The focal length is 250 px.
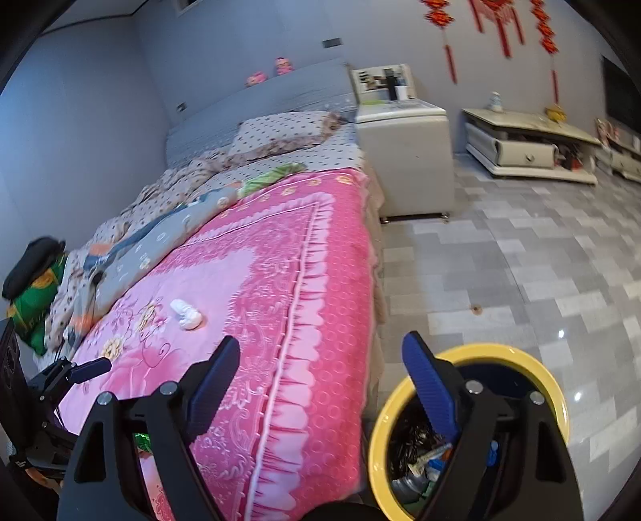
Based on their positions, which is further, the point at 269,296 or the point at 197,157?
the point at 197,157

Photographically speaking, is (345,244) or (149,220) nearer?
(345,244)

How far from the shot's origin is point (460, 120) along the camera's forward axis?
1.66 m

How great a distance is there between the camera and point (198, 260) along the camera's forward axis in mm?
612

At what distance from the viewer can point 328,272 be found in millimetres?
404

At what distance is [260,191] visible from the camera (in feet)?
2.69

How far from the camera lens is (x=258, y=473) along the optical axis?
0.18 m

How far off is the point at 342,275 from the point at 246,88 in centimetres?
236.2

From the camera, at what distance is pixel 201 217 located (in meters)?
0.80

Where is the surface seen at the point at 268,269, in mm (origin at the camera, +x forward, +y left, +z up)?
(452, 97, 7)

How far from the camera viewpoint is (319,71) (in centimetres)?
148.6

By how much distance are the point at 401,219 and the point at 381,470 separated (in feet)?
4.26

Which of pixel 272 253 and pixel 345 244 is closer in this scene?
pixel 345 244

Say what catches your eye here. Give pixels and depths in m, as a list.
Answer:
- grey tiled floor (521, 261): 0.861 m
- yellow-rimmed bin (379, 449): 0.224 m
- white tissue (186, 315): 0.407 m

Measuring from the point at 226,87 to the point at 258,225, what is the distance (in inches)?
87.22

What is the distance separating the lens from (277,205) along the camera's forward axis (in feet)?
2.18

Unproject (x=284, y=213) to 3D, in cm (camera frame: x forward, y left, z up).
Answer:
(60.8, 9.1, 15.2)

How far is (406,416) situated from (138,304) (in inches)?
27.36
